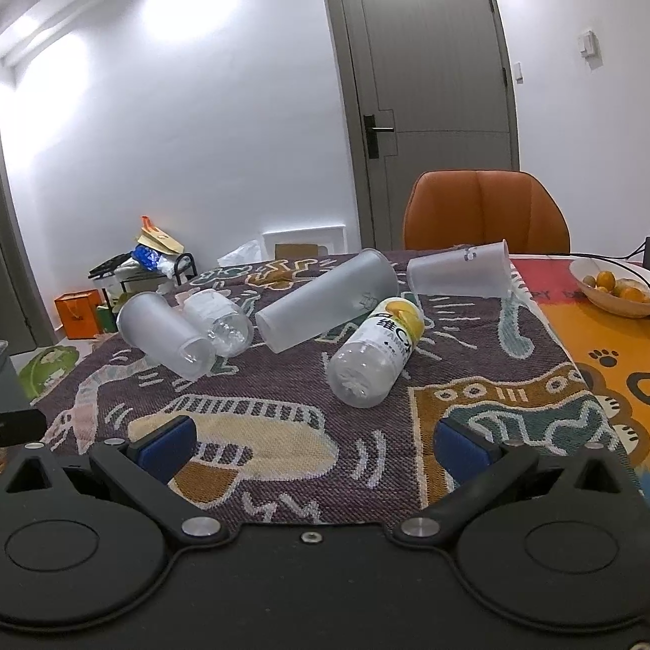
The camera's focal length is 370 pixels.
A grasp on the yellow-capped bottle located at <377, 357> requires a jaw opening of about six centimetres.
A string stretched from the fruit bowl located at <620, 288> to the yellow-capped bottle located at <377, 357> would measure forty-five centimetres.
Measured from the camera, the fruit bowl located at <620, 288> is forty-three centimetres away.
